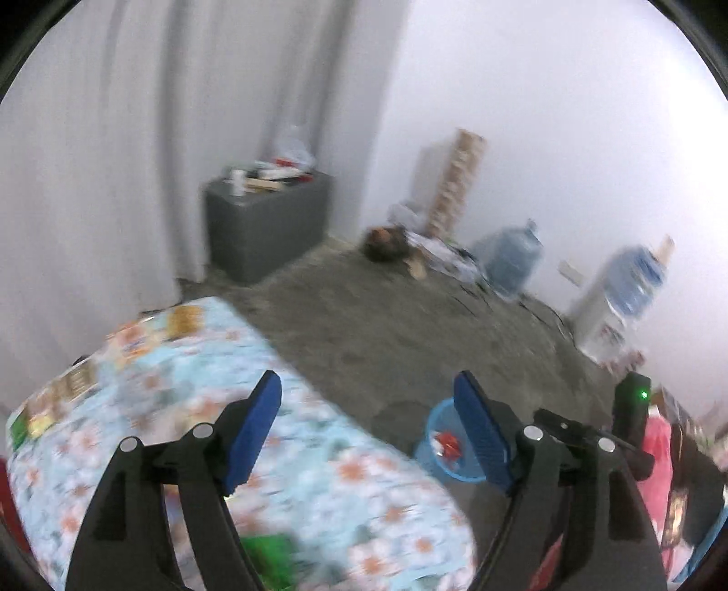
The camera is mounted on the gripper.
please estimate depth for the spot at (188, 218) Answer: That's 35.3 in.
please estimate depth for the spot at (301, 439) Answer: That's 11.8 in.
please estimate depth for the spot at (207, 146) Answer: That's 34.6 in.
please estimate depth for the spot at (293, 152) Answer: That's 47.4 in.
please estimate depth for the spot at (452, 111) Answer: That's 52.0 in.
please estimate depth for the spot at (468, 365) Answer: That's 43.2 in.
